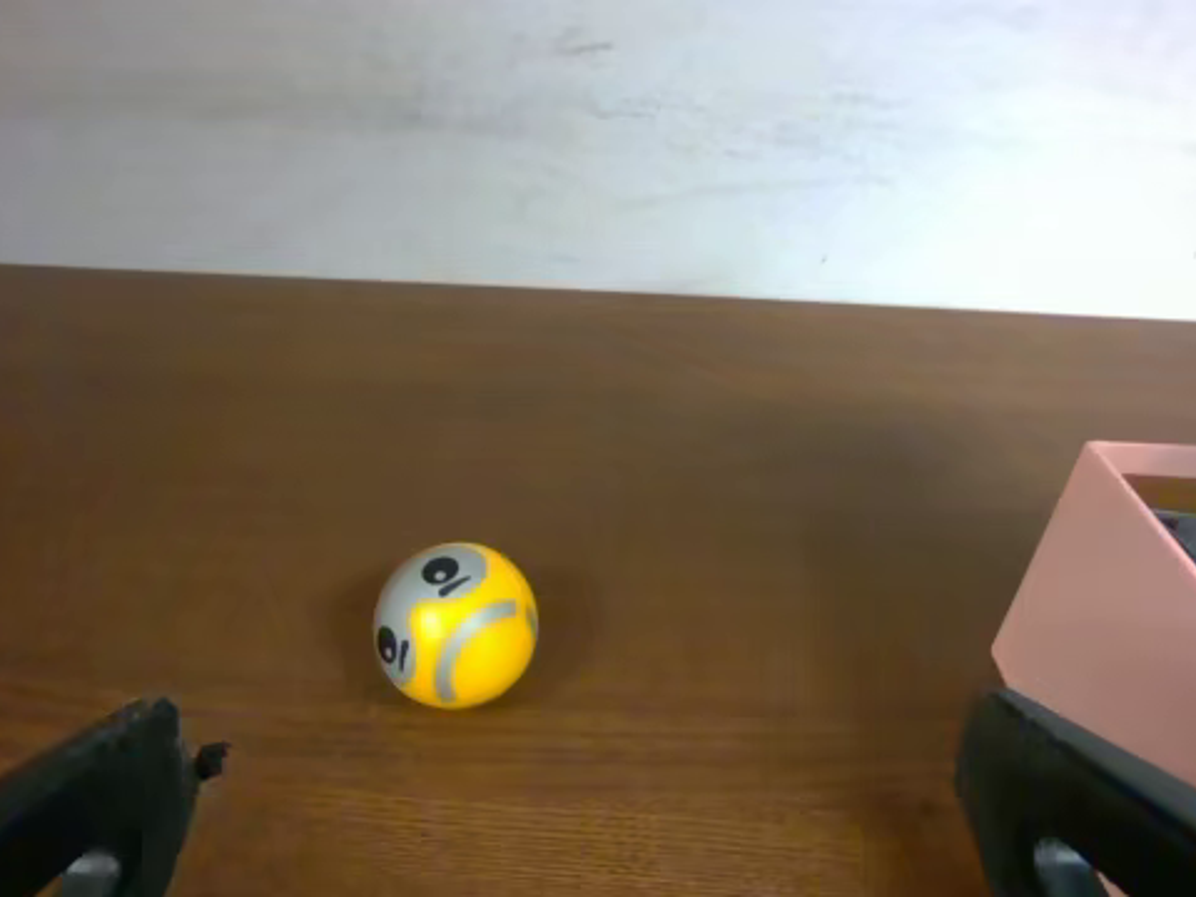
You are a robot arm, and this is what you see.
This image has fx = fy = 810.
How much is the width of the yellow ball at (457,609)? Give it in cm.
About 5.7 cm.

